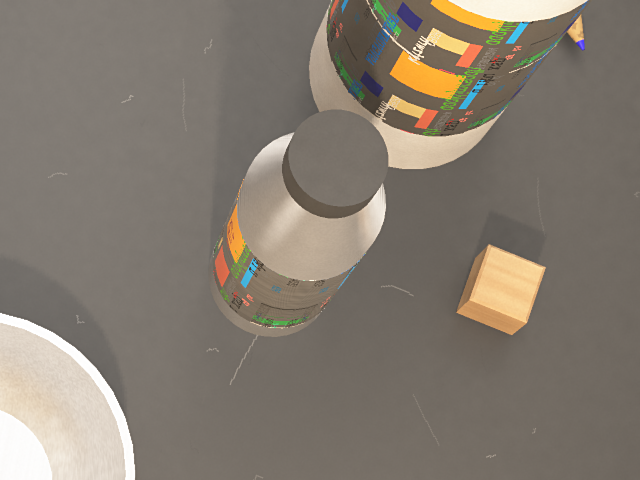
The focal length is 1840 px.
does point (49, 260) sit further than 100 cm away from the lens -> nope
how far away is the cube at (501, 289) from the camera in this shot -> 66.8 cm
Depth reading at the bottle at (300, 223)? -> 55.9 cm
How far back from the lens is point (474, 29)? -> 56.4 cm
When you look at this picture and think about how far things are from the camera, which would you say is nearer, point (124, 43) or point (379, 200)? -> point (379, 200)
